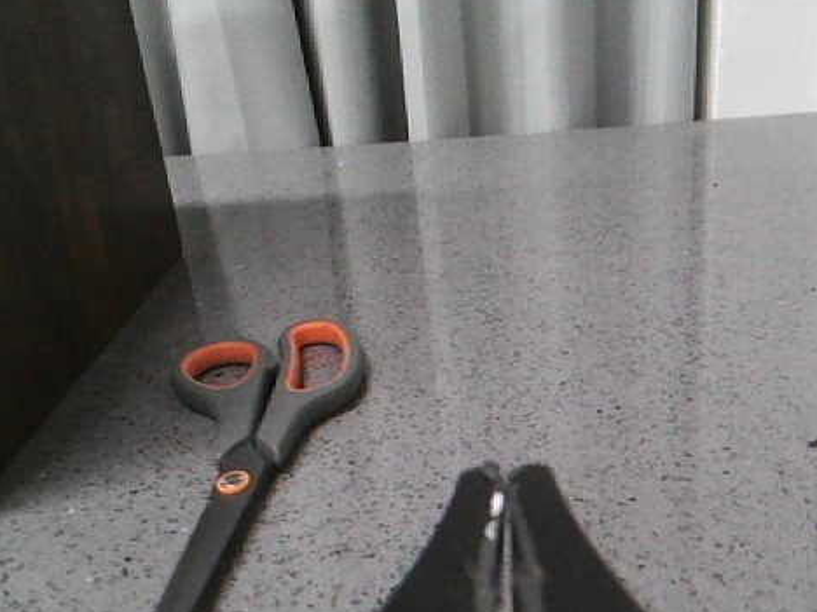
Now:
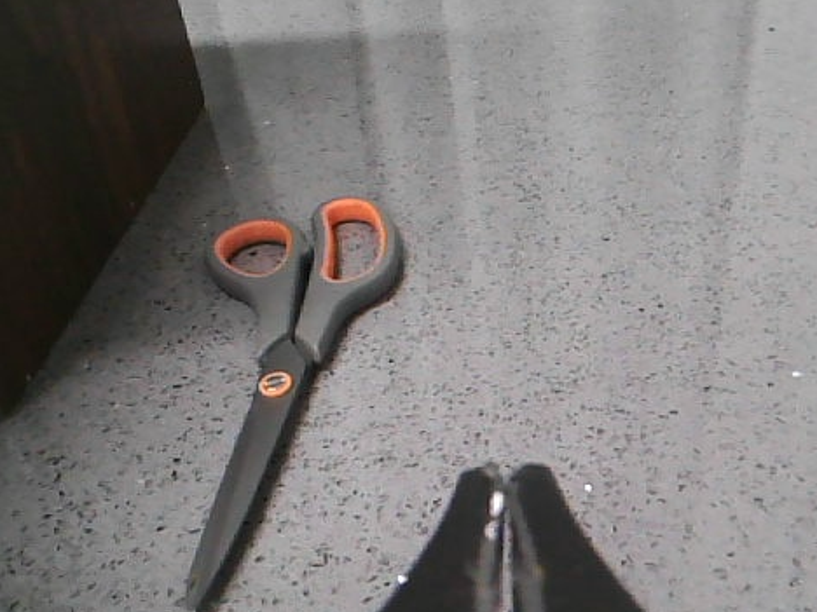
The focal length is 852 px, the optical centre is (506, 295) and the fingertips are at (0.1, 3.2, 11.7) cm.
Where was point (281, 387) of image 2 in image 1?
[239, 484]
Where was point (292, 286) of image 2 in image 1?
[255, 396]
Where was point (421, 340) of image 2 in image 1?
[382, 444]
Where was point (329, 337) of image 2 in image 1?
[290, 441]
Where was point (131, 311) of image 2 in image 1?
[94, 427]
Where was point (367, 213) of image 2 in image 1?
[334, 334]
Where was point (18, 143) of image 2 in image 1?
out of view
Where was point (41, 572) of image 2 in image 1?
out of view
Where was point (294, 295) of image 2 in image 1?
[256, 404]
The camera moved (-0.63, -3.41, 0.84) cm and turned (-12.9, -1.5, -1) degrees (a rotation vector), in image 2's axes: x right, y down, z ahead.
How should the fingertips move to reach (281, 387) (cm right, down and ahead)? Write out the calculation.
In image 1: (239, 484)
Lens distortion: small
Corrected for the turn = (239, 484) rotated by (12.9, 1.5, 1) degrees = (268, 284)
Disparity in y = 284 − 387 = -103 px
Pixels from centre = 284 − 295 = -11 px
Depth = (focal length × move down − pixels from centre × move ahead) / disparity = (852 × (-3.41) − (-11) × 0.84) / (-103) = (-2905.32 − (-9.24)) / (-103) = -2896.08 / (-103) = 28.1 cm
Right of the camera = (x − centre x) × depth / focal length = (281 − 506) × 28.1 / 852 = -7.4 cm
Down from the camera = (y − centre y) × depth / focal length = (387 − 295) × 28.1 / 852 = 3.0 cm
From the fingertips = (right, down, depth) − fingertips = (-7.4, 3.0, 28.1) − (0.1, 3.2, 11.7) = (-7.5, -0.2, 16.4) cm
Between the fingers? no
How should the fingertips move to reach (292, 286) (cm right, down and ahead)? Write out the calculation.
In image 1: (255, 396)
Lens distortion: small
Corrected for the turn = (255, 396) rotated by (12.9, 1.5, 1) degrees = (279, 199)
Disparity in y = 199 − 286 = -87 px
Pixels from centre = 199 − 295 = -96 px
Depth = (focal length × move down − pixels from centre × move ahead) / disparity = (852 × (-3.41) − (-96) × 0.84) / (-87) = (-2905.32 − (-80.64)) / (-87) = -2824.68 / (-87) = 32.5 cm
Right of the camera = (x − centre x) × depth / focal length = (292 − 506) × 32.5 / 852 = -8.2 cm
Down from the camera = (y − centre y) × depth / focal length = (286 − 295) × 32.5 / 852 = -0.3 cm
From the fingertips = (right, down, depth) − fingertips = (-8.2, -0.3, 32.5) − (0.1, 3.2, 11.7) = (-8.3, -3.5, 20.8) cm
Between the fingers? no
